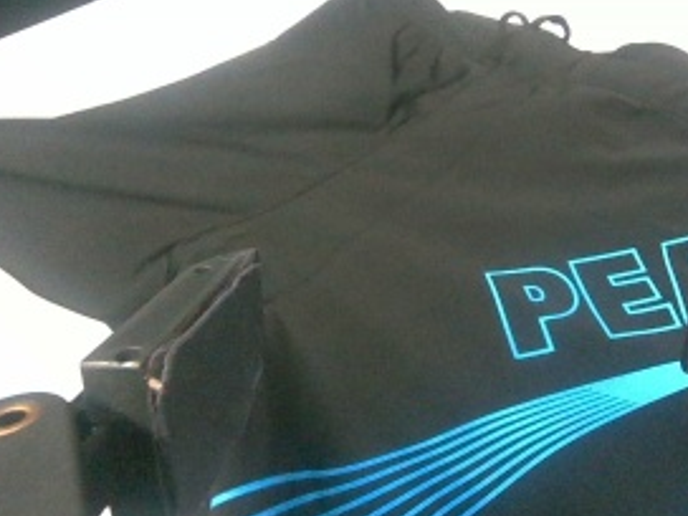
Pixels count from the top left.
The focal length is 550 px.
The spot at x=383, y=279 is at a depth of 224 millimeters.
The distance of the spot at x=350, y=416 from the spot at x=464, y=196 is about 110 millimeters.
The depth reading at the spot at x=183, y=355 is 71 millimeters.
